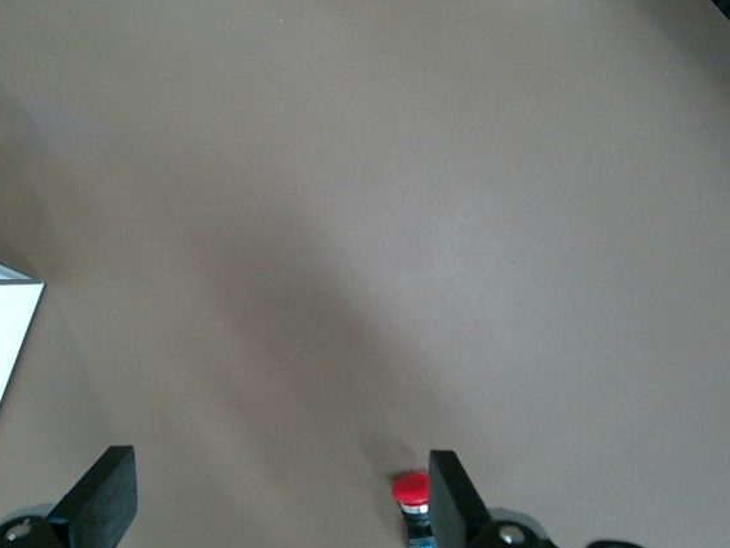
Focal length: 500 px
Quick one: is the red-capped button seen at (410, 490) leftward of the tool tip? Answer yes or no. no
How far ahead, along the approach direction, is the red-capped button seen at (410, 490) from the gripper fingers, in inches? The red-capped button seen at (410, 490): 8.9 in.
